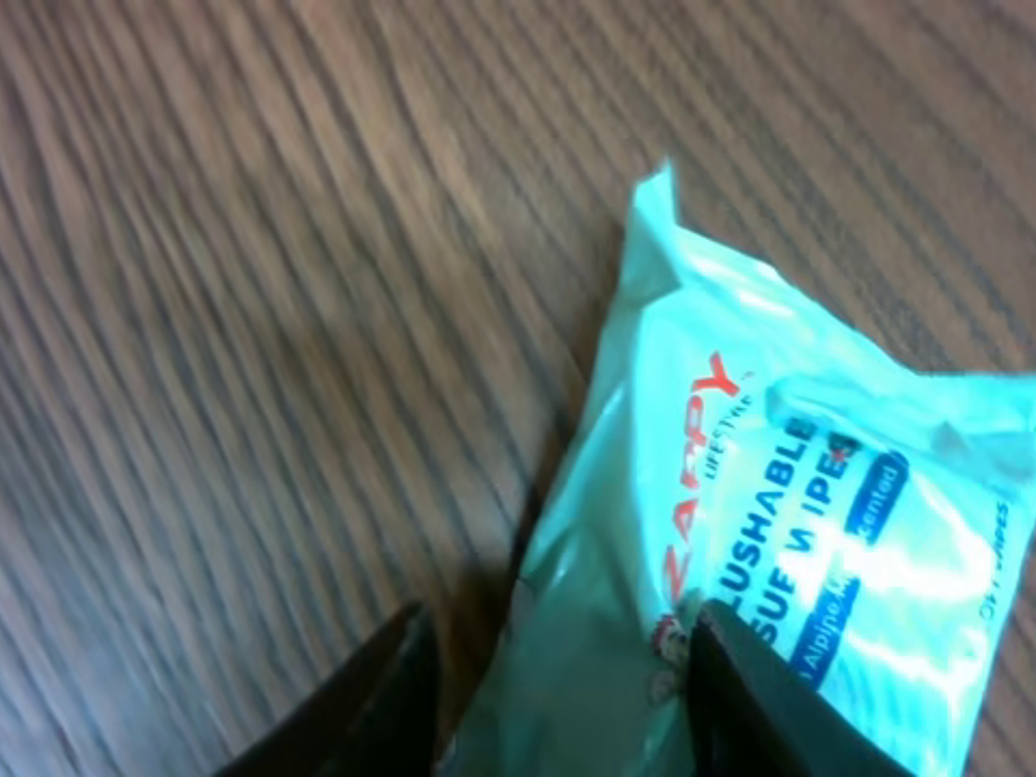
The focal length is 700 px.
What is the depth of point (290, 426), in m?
0.106
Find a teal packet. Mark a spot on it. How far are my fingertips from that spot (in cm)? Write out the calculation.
Where the fingertips would meet: pixel (559, 642), depth: about 9.5 cm
Teal packet: pixel (799, 482), depth: about 9.1 cm
Ahead = object depth - fingertip depth = 9.1 - 9.5 = -0.4 cm
Right of the fingertips: about 3.1 cm
Down from the fingertips: about -2.2 cm
Total distance = sqrt(ahead^2 + right^2 + down^2) = sqrt((-0.4)^2 + 3.1^2 + (-2.2)^2) = 3.8 cm
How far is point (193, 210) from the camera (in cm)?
10.6
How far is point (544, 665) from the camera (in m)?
0.088
